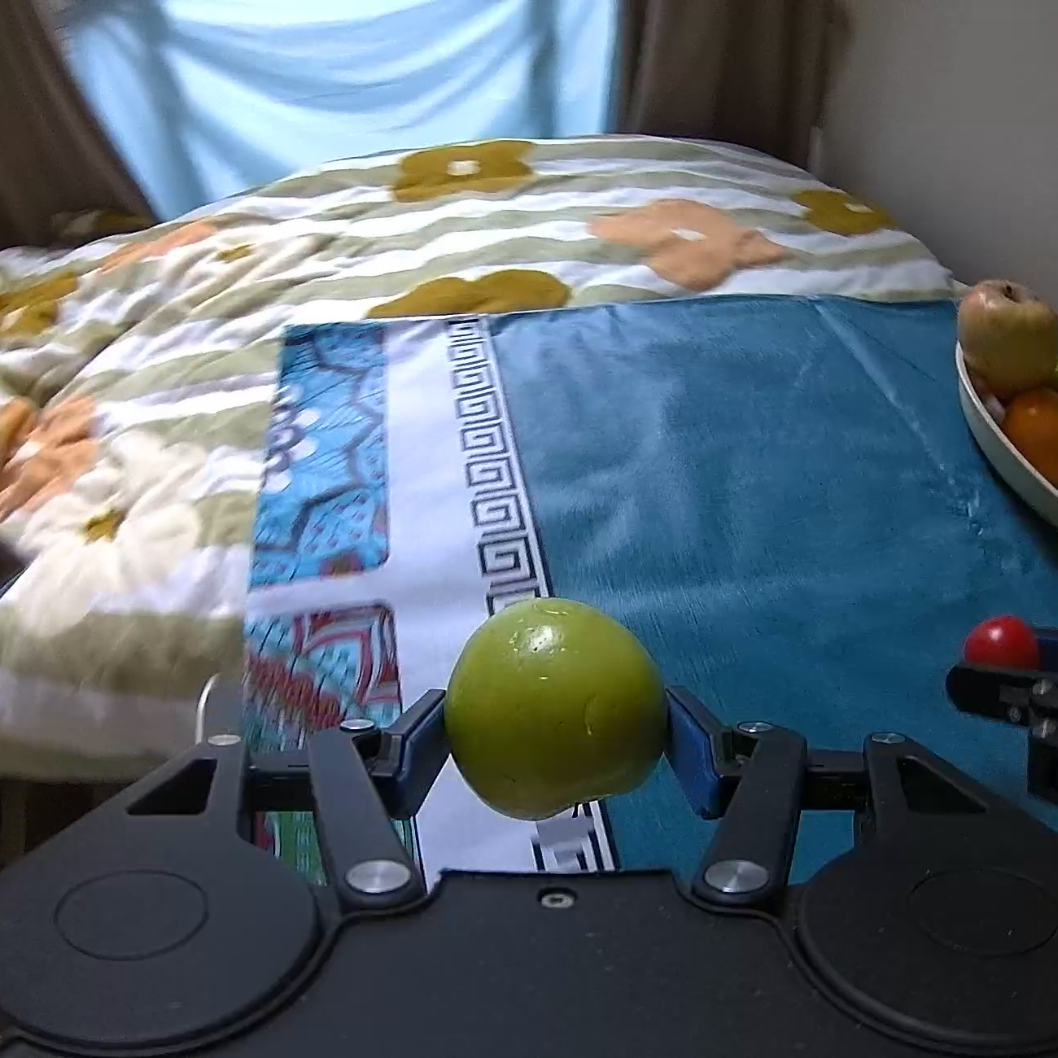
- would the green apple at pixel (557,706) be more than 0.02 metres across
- yep
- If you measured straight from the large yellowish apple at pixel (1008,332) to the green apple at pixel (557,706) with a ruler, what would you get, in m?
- 0.338 metres
